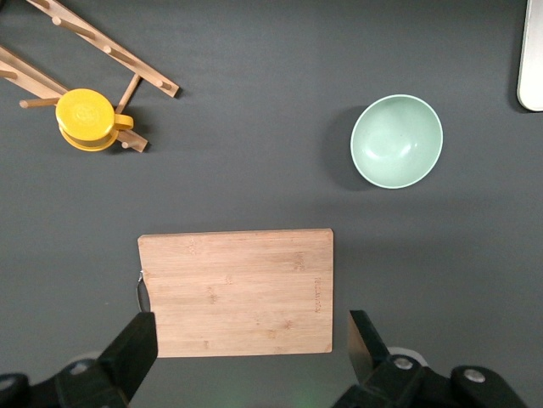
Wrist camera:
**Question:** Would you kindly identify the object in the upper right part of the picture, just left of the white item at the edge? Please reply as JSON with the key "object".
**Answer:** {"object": "light green bowl"}

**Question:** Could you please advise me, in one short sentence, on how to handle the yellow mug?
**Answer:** Lift it gently by its handle, taking care not to knock the wooden rack it is touching.

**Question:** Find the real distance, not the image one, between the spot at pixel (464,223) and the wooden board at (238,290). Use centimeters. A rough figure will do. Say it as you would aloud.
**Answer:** forty-one centimetres

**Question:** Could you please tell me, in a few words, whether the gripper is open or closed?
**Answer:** The gripper is open.

